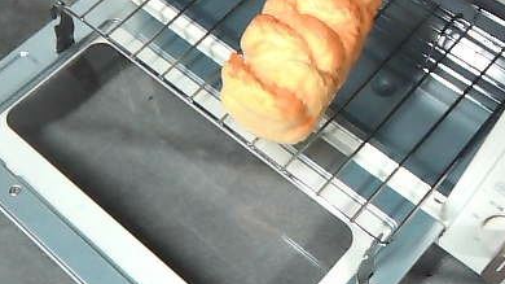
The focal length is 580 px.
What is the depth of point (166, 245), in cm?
38.3
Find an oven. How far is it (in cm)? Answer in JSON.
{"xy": [264, 213], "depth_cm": 39.0}
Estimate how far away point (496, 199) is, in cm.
27.9
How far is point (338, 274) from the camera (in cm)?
33.2
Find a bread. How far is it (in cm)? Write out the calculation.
Position in the image: (301, 47)
Edges: (256, 16), (348, 73)
Apparent size = sqrt((348 - 256)^2 + (73 - 16)^2) = 108 px
True size ≈ 5.6 cm
Distance = focal length * true size / apparent size = 580 * 5.6 / 108 = 30.1 cm
